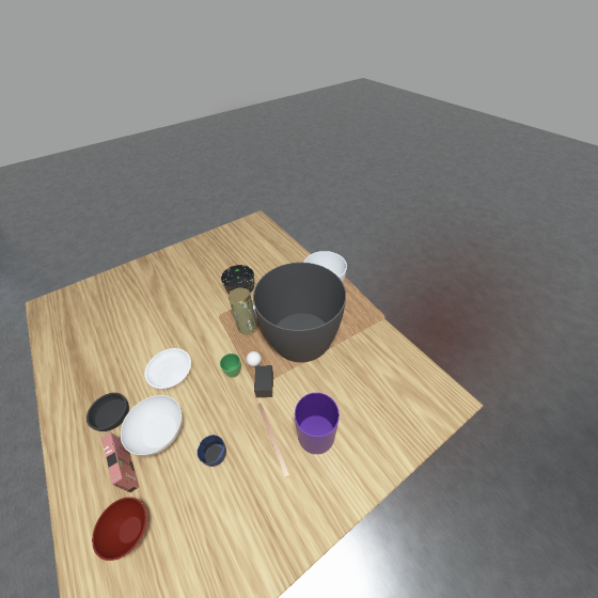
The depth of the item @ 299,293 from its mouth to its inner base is 16.5 cm.
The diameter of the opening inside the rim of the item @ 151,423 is 11.7 cm.
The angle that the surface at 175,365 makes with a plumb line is 90°.
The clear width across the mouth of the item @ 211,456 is 5.1 cm.
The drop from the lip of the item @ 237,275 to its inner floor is 4.4 cm.
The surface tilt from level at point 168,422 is 2°.
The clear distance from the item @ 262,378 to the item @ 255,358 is 1.4 cm.
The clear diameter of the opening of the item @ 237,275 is 9.3 cm.
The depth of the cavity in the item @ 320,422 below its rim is 10.8 cm.
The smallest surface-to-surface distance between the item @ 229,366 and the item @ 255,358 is 1.5 cm.
